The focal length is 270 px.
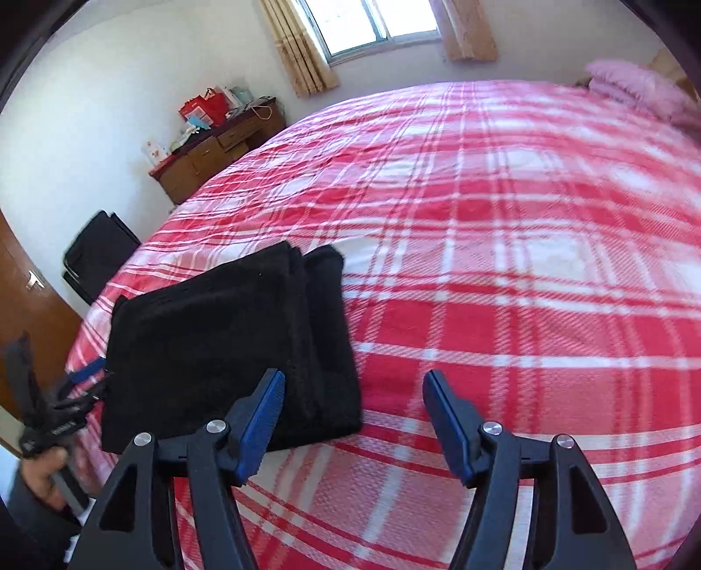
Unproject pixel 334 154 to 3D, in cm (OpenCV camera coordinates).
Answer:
(-3.3, -25.6, 41.9)

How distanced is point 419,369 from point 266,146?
0.865 meters

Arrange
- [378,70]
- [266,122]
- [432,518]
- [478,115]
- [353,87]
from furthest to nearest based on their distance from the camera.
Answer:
[266,122], [353,87], [378,70], [478,115], [432,518]

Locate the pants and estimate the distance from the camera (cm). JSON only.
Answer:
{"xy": [218, 333], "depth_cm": 16.2}

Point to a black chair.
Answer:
(101,254)

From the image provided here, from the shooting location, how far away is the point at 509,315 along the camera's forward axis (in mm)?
134

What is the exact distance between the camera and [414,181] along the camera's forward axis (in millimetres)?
269

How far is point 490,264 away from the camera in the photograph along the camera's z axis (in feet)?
0.531

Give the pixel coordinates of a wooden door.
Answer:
(26, 316)

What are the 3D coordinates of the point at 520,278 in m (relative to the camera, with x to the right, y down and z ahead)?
(0.105, -0.014, 0.146)

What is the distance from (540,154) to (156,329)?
1.461 ft

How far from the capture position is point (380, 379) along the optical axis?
0.456 feet

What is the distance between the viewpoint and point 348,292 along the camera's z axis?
0.191m

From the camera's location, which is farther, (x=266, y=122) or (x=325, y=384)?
(x=266, y=122)

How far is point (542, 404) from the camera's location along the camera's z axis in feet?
0.313

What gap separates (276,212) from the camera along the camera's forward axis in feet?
1.065

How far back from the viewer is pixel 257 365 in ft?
0.469

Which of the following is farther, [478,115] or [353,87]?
[353,87]

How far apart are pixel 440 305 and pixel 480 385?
0.056m

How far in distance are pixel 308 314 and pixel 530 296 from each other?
0.135 metres
